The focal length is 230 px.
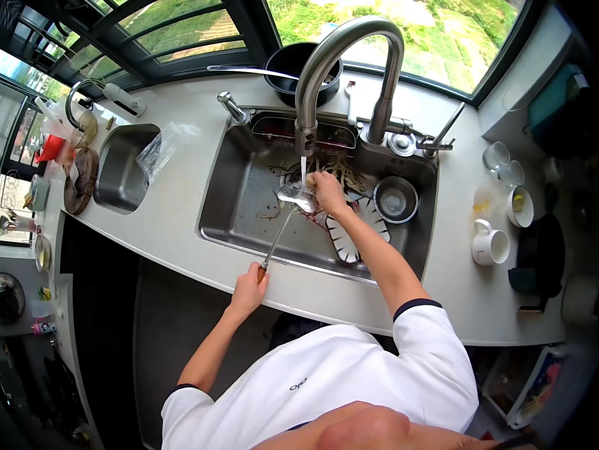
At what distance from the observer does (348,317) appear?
545mm

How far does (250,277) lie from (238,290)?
3.8 centimetres

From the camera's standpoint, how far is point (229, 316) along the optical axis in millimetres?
439

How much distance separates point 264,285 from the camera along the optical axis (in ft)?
1.665

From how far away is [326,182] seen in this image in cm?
55.7

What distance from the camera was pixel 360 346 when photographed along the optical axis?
293 mm

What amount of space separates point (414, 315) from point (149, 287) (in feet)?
8.185

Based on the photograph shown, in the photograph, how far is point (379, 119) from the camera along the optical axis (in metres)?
0.464

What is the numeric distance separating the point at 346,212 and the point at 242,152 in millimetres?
466

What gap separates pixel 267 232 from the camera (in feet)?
2.616

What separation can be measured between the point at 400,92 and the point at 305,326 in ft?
2.118

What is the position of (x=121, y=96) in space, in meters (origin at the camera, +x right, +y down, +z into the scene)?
(-0.631, -0.473, 0.549)

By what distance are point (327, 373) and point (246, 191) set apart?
2.270 feet

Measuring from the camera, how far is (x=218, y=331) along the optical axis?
16.39 inches

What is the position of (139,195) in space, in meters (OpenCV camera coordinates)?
(-0.749, -0.140, 0.892)

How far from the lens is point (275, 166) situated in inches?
32.38

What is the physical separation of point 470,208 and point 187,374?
765 millimetres

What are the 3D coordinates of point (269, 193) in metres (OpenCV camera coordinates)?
(-0.107, -0.111, 0.809)
